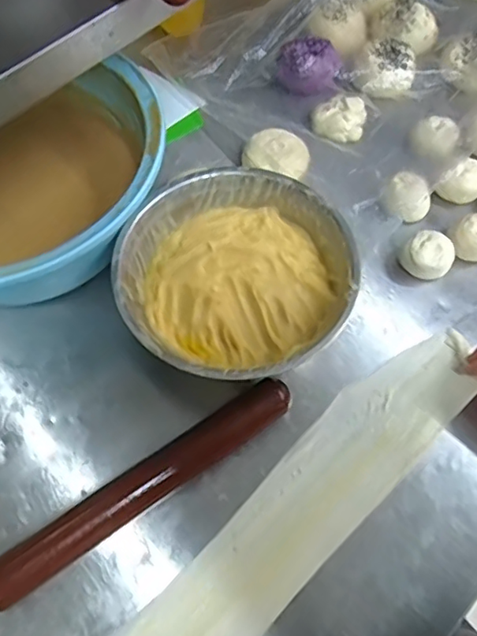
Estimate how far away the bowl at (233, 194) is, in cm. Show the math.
Edges: (111, 274), (359, 274)
Physical span ≈ 26.9 cm
Apparent span = 359 - 111 = 248 px
Focal length ≈ 570 px
Distance = focal length · physical span / apparent span = 570 · 26.9 / 248 = 61.8 cm
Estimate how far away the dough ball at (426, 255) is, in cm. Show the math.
Edges: (398, 256), (455, 256)
Physical span ≈ 6.4 cm
Apparent span = 455 - 398 = 57 px
Distance = focal length · physical span / apparent span = 570 · 6.4 / 57 = 64.0 cm
